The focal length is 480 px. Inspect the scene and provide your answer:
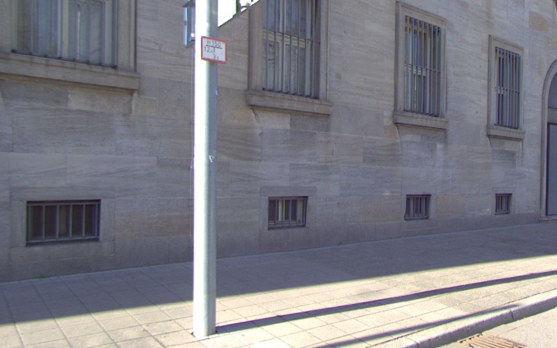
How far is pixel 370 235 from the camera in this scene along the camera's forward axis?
361 inches

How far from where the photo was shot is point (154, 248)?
23.0ft

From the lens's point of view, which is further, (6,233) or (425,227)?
(425,227)

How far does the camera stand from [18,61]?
19.9 feet

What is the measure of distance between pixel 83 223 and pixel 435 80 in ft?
24.7

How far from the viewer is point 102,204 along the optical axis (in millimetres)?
6659

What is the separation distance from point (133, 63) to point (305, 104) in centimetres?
282

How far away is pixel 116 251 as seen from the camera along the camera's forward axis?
6728mm

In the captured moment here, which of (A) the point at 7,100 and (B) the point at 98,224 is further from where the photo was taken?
(B) the point at 98,224

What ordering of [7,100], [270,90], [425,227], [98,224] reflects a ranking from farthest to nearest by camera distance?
[425,227] > [270,90] > [98,224] > [7,100]

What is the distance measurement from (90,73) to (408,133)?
19.9 feet

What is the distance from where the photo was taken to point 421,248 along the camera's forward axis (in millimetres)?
8314

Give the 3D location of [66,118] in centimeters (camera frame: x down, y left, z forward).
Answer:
(-66, 260, 644)

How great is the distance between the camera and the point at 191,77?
23.9 feet

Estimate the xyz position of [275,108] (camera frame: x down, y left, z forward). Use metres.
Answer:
(-1.04, 0.02, 8.01)

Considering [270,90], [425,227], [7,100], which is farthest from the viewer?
[425,227]

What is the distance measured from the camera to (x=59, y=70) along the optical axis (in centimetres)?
631

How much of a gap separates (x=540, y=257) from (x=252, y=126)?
209 inches

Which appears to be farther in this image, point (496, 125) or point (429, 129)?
point (496, 125)

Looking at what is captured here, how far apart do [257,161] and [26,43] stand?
339cm

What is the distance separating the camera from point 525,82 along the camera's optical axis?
1225 centimetres

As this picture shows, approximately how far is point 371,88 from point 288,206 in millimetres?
2794

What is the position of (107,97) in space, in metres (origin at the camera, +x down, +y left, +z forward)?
(-0.96, 2.20, 6.70)
